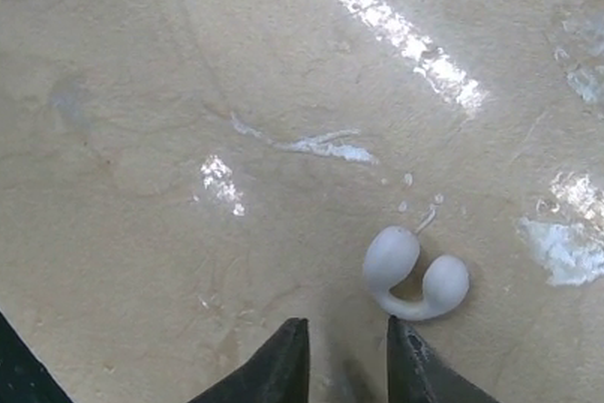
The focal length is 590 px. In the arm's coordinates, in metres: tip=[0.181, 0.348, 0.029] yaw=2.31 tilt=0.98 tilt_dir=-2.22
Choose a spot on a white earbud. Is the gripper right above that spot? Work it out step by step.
White earbud: pixel (391, 258)
Spot straight below the gripper: (363, 329)
Error right in the picture: about 0.010 m
Error up in the picture: about 0.019 m
Picture right, in the arm's axes = (cos(yaw), sin(yaw)) = (cos(2.31), sin(2.31)) = (-0.674, 0.739)
Picture up, in the arm's axes = (-sin(yaw), cos(yaw)) = (-0.739, -0.674)
Move = error right * picture right + error up * picture up = 0.010 * (-0.674, 0.739) + 0.019 * (-0.739, -0.674) = (-0.021, -0.005) m
Target = tip + move = (0.181, 0.348) + (-0.021, -0.005) = (0.160, 0.343) m
Length of the move = sqrt((-0.021)^2 + (-0.005)^2) = 0.022 m
Lined up (within 0.02 m)? 0.022 >= 0.02, so no
